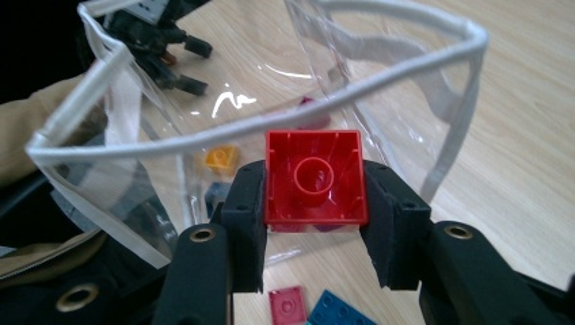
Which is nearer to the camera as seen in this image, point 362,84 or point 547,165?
point 362,84

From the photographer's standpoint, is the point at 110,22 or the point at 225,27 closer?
the point at 110,22

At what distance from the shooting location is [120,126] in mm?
255

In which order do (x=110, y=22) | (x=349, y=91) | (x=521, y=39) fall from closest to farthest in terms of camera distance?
(x=349, y=91), (x=110, y=22), (x=521, y=39)

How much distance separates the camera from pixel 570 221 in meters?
0.271

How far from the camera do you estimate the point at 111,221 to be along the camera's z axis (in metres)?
0.190

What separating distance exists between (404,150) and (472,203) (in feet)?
0.281

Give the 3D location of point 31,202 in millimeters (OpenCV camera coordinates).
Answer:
(-356, 56, 409)

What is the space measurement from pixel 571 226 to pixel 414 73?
0.866 feet

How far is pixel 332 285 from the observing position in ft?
0.920

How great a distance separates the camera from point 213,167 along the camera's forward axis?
1.140 feet

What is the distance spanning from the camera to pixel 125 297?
60mm

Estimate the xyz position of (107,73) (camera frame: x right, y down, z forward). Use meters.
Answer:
(-0.111, -0.055, 0.182)

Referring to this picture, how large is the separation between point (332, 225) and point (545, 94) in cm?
38.8

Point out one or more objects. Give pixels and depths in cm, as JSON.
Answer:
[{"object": "red block", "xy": [315, 178], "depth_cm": 10.3}]

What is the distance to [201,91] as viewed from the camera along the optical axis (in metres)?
0.421

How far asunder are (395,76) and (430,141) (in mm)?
232

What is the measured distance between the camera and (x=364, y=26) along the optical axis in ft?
1.453
